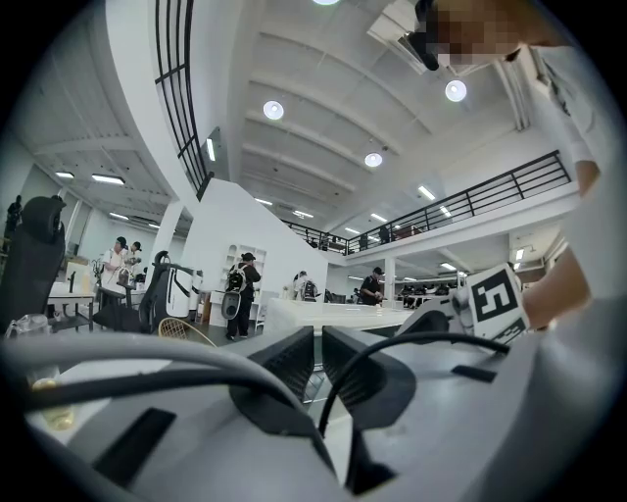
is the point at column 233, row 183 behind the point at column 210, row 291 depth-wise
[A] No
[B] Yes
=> [B] Yes
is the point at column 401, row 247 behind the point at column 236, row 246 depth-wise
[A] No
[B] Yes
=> [B] Yes
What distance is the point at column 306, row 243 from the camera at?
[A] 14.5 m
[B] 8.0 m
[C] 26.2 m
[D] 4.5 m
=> [D] 4.5 m
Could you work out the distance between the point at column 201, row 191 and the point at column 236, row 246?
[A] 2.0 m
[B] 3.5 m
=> [A] 2.0 m
